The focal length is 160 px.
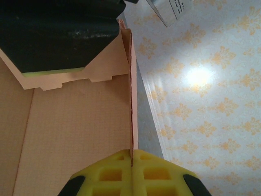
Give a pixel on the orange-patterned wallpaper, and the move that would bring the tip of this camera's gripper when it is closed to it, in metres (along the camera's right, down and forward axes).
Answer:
[204,94], offset (0.206, -0.043, 0.362)

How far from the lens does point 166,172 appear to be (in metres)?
0.069

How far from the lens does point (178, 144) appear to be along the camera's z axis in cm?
55.6

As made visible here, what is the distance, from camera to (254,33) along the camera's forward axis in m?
0.365

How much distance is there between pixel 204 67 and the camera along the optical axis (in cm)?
42.4

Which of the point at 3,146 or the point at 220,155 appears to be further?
the point at 220,155

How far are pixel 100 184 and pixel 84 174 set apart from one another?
1.0 cm

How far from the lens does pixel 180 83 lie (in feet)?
1.517

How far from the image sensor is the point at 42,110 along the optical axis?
150 mm

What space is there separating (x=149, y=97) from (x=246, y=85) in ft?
0.865

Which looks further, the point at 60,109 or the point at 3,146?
the point at 60,109

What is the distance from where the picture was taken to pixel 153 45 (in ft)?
1.433

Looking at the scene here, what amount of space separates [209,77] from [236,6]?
16.8 cm

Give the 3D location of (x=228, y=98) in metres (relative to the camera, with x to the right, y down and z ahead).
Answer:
(0.269, 0.003, 0.441)

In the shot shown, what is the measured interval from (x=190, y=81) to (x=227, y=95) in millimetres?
108

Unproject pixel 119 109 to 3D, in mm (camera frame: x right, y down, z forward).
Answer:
(-11, 12, 140)

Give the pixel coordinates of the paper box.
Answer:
(73,135)

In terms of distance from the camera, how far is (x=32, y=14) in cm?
5.8

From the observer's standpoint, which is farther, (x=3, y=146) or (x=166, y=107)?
(x=166, y=107)
